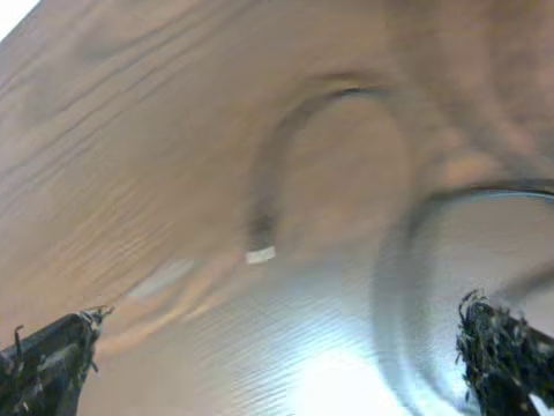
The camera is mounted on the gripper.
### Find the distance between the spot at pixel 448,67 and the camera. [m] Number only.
0.260

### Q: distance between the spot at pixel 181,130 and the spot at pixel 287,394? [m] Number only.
0.246

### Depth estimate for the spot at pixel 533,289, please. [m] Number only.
0.258

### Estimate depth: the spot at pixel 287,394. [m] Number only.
0.321

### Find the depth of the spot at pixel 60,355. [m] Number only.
0.083

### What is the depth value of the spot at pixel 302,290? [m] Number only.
0.308

